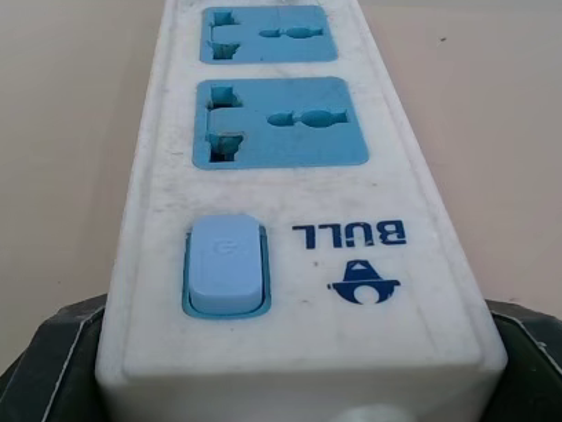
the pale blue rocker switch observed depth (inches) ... 3
